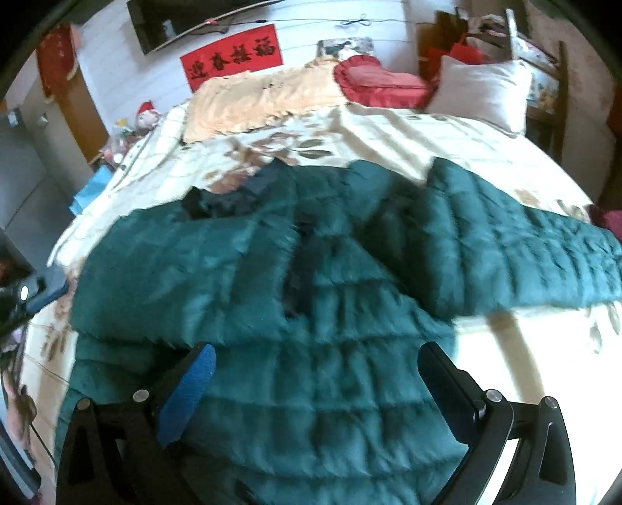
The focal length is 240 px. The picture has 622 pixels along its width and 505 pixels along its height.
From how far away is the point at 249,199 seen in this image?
0.28 metres

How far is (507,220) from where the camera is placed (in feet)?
0.55

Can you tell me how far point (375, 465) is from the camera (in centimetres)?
10.7

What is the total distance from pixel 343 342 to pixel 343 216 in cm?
12.3

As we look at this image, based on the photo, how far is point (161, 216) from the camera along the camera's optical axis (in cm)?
30.5

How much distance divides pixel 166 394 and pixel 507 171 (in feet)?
1.67

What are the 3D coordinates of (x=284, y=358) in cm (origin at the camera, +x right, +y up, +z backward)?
(-2.0, -5.9, -16.4)

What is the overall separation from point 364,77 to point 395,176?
759 mm

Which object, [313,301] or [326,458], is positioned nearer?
[326,458]

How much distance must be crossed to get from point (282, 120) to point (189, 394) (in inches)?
34.46

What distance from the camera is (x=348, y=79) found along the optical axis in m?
0.69

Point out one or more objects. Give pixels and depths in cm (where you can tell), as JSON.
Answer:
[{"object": "cream floral cover", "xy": [350, 128], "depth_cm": 41.3}, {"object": "peach blanket", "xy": [264, 97], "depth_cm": 69.7}, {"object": "dark teal quilted jacket", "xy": [311, 311], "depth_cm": 18.9}, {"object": "red cushion", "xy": [381, 82], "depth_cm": 61.7}, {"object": "red banner", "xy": [233, 58]}, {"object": "white pillow", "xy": [482, 89]}]

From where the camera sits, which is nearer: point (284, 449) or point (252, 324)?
point (284, 449)

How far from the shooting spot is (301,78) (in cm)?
69.6

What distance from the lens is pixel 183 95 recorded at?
2.743ft

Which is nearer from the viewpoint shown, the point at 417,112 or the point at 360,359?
the point at 360,359

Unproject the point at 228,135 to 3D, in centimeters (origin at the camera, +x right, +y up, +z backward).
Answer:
(-31.8, 52.6, -74.4)

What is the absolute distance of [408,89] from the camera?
602 millimetres
